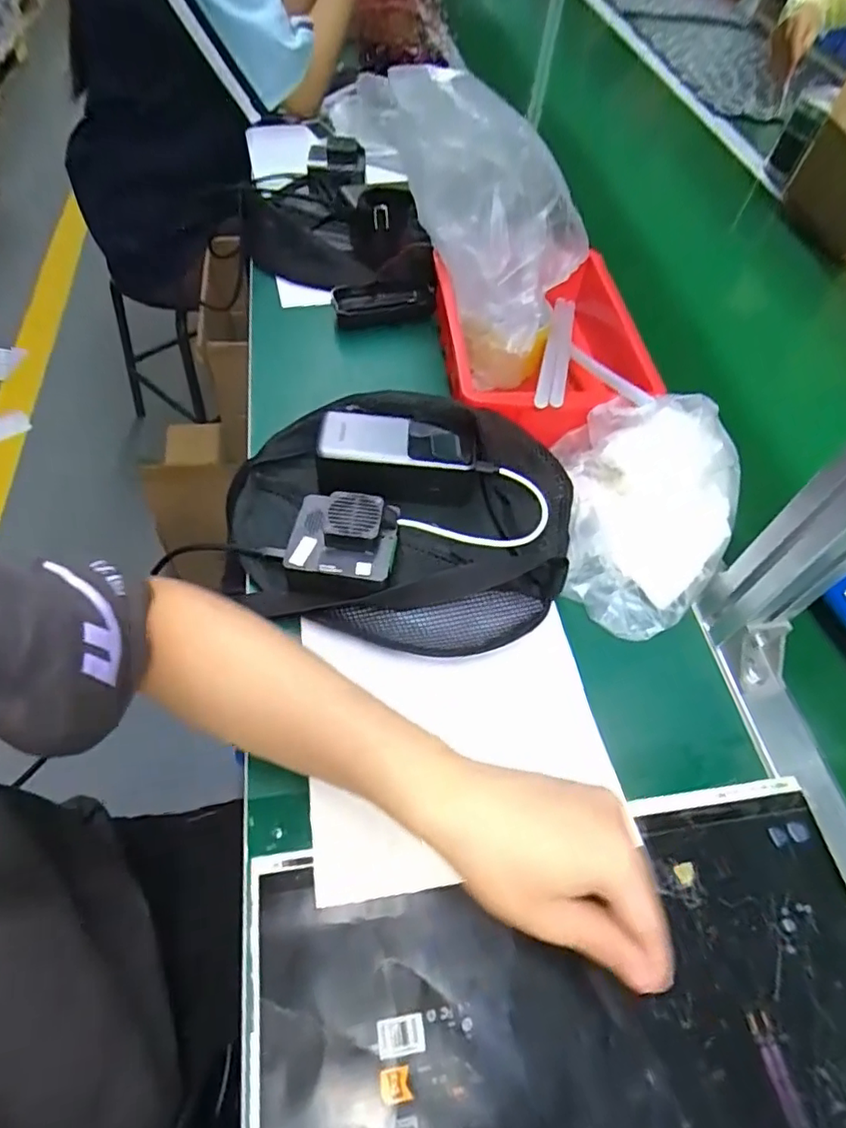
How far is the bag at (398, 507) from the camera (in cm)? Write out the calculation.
Edges: (226, 522), (570, 522)
Real size ≈ 27.4 cm
Apparent size = 570 - 226 = 344 px
Focal length ≈ 600 px
Depth = focal length × real size / apparent size = 600 × 27.4 / 344 = 47.8 cm
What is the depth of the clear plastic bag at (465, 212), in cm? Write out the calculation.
Edges: (362, 74), (529, 377)
Real size ≈ 31.0 cm
Apparent size = √((529 - 362)² + (377 - 74)²) = 346 px
Depth = focal length × real size / apparent size = 600 × 31.0 / 346 = 53.8 cm
